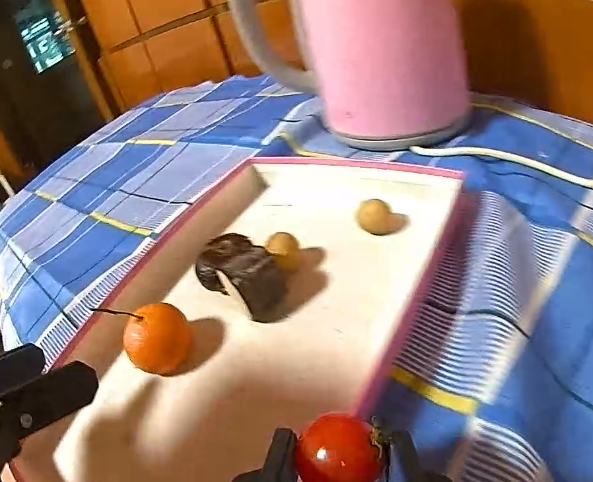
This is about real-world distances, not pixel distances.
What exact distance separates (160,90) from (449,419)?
3.755 feet

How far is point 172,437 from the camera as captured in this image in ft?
0.606

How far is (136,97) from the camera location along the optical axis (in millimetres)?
1216

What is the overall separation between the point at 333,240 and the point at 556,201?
16.2 cm

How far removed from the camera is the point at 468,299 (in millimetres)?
197

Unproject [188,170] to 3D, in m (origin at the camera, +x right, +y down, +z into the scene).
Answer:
(-0.124, -0.085, 0.455)

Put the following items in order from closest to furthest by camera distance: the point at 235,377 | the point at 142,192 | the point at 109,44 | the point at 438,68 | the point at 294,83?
the point at 235,377
the point at 438,68
the point at 294,83
the point at 142,192
the point at 109,44

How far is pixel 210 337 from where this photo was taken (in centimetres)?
23.2

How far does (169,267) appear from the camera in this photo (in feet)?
0.943

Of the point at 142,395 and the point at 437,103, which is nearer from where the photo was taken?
the point at 142,395

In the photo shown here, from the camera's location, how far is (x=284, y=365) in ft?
0.661

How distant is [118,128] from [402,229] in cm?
71.9

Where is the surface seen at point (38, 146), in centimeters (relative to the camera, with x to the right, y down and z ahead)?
(-207.8, -87.6, 276.8)

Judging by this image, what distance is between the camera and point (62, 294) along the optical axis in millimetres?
329

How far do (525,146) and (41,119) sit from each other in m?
3.537

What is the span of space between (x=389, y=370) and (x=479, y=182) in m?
0.167

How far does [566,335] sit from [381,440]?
130mm

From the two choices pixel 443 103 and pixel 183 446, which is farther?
pixel 443 103

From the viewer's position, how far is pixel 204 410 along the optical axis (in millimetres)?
193

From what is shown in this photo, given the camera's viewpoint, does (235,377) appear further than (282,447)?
Yes

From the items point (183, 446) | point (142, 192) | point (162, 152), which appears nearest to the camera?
point (183, 446)

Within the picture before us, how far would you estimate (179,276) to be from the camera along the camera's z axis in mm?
288

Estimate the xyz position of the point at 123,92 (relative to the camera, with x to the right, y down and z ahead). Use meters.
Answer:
(-0.602, -0.545, 1.270)
